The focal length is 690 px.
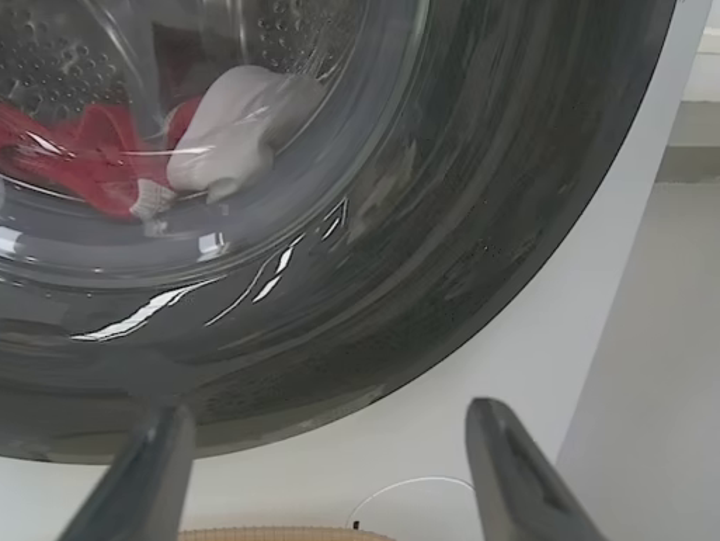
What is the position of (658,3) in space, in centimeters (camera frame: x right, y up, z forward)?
(12.0, 10.7, 28.7)

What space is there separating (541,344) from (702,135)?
1053 mm

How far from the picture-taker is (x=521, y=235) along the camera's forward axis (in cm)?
35.5

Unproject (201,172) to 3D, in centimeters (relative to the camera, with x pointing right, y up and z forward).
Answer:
(-9.2, 5.6, 40.8)

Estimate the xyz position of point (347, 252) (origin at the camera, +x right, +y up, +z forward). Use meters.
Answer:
(-0.007, 0.009, 0.377)

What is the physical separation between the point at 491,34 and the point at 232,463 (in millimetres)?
321

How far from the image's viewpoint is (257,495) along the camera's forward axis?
1.627 feet

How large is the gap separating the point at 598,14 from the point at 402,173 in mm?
118

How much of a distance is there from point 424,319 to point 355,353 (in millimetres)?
42

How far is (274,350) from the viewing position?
1.234ft

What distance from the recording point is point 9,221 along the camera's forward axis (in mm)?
380

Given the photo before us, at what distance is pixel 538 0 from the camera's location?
323 mm

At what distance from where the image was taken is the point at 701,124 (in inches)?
52.53

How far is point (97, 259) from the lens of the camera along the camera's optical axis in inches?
15.23

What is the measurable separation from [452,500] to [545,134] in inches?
11.75

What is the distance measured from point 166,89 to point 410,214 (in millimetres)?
163

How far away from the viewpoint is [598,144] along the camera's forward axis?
0.323 metres

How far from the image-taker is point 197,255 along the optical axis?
1.289ft
